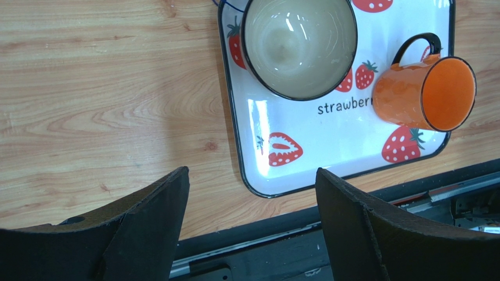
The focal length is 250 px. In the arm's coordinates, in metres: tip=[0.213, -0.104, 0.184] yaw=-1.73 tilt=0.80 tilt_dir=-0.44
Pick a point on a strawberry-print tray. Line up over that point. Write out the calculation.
Strawberry-print tray: pixel (327, 133)
Going straight down, the gripper lands at: (213, 141)
Gap right in the picture ≈ 0.161 m
Gap up in the picture ≈ 0.010 m
Picture right, in the arm's axes = (cos(yaw), sin(yaw)) = (cos(-1.73), sin(-1.73)) = (-0.159, -0.987)
Picture up, in the arm's axes = (-sin(yaw), cos(yaw)) = (0.987, -0.159)
Move = gap right × picture right + gap up × picture up = 0.161 × (-0.159, -0.987) + 0.010 × (0.987, -0.159) = (-0.016, -0.160) m
Target = tip + move = (0.213, -0.104) + (-0.016, -0.160) = (0.197, -0.264) m
Length of the move = √((-0.016)² + (-0.160)²) = 0.161 m
Lined up before moving (within 0.02 m)? 0.161 ≥ 0.02, so no
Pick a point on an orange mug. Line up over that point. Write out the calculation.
Orange mug: pixel (419, 107)
Going straight down, the gripper lands at: (213, 141)
Gap right in the picture ≈ 0.231 m
Gap up in the picture ≈ 0.045 m
Picture right, in the arm's axes = (cos(yaw), sin(yaw)) = (cos(-1.73), sin(-1.73)) = (-0.159, -0.987)
Picture up, in the arm's axes = (-sin(yaw), cos(yaw)) = (0.987, -0.159)
Move = gap right × picture right + gap up × picture up = 0.231 × (-0.159, -0.987) + 0.045 × (0.987, -0.159) = (0.008, -0.235) m
Target = tip + move = (0.213, -0.104) + (0.008, -0.235) = (0.221, -0.339) m
Length of the move = √(0.008² + (-0.235)²) = 0.235 m
Lined up before moving (within 0.02 m)? 0.235 ≥ 0.02, so no
